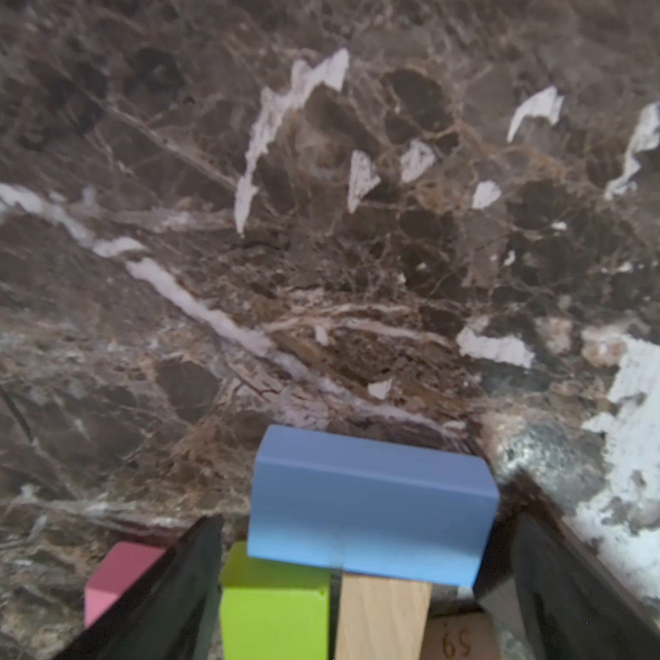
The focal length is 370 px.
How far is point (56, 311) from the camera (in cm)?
9.3
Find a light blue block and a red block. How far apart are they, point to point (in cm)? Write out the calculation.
Light blue block: pixel (359, 505), depth: about 9.1 cm
Red block: pixel (128, 560), depth: about 10.8 cm
Gap across the image: about 7.1 cm
Depth gap = 10.8 - 9.1 = 1.7 cm
Straight-line distance = sqrt(gap across the image^2 + depth gap^2) = sqrt(7.1^2 + 1.7^2) = 7.3 cm
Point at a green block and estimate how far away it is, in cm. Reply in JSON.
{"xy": [275, 594], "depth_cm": 9.9}
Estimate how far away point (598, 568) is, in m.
0.110
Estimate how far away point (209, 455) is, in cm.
10.4
